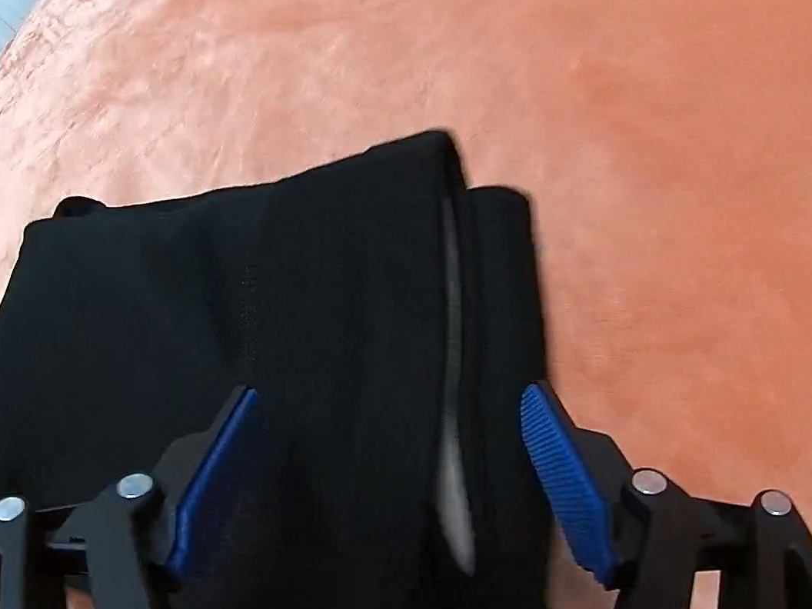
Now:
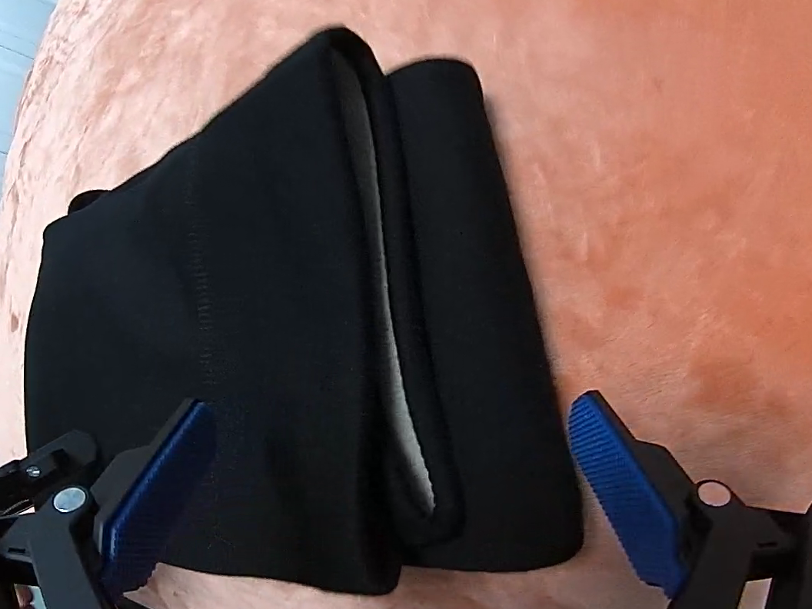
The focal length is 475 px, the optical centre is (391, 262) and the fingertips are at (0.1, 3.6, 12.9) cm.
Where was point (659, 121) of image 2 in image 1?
[666, 271]
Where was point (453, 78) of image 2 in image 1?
[514, 205]
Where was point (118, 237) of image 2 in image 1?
[137, 259]
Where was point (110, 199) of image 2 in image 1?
[129, 220]
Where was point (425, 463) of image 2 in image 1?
[472, 528]
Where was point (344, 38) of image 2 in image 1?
[443, 146]
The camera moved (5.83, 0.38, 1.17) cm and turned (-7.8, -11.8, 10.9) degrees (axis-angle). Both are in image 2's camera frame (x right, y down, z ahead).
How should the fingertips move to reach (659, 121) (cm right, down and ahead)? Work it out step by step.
Same point in image 1: (666, 271)
Lens distortion: too large to triangulate
Estimated depth: about 13.6 cm
Right of the camera: about 9.0 cm
Down from the camera: about -4.8 cm
From the fingertips = (right, down, depth) - fingertips = (9.0, -4.8, 13.6) - (0.1, 3.6, 12.9) = (8.9, -8.4, 0.7) cm
Between the fingers? no
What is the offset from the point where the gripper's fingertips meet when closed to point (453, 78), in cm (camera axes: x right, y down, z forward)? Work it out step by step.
Same point in image 1: (514, 205)
Lens distortion: small
Without the rotation = (514, 205) rotated by (7.8, 11.8, -10.9) degrees = (610, 96)
Shift in x = 610 - 453 = 157 px
Pixels from centre = 610 - 391 = 219 px
Depth = (focal length * move right - pixels from centre * move ahead) / shift = (475 * 5.83 - 219 * 1.17) / 157 = (2769.25 - 256.23) / 157 = 2513.02 / 157 = 16.0 cm
Right of the camera: about 2.2 cm
Down from the camera: about -6.6 cm
From the fingertips = (right, down, depth) - fingertips = (2.2, -6.6, 16.0) - (0.1, 3.6, 12.9) = (2.1, -10.2, 3.1) cm
Between the fingers? no
